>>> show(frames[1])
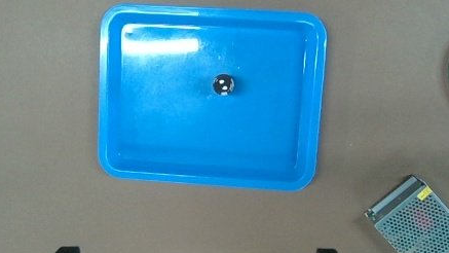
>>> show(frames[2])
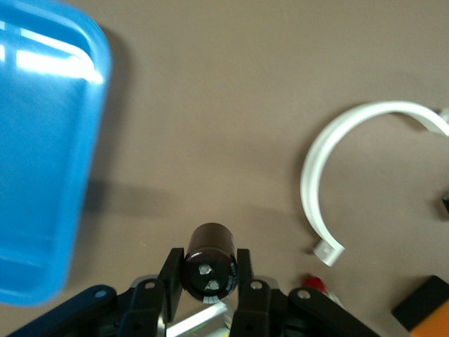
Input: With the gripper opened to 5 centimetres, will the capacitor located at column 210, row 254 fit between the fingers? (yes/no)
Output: Yes.
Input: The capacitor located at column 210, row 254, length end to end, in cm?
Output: 4.7 centimetres.
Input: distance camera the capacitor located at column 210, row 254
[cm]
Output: 14.1 centimetres.
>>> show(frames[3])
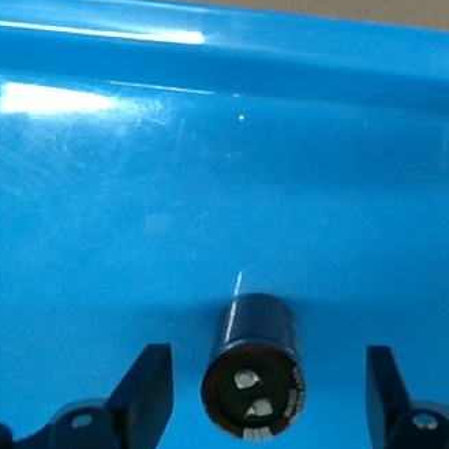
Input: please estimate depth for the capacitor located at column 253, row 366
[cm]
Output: 15.0 centimetres.
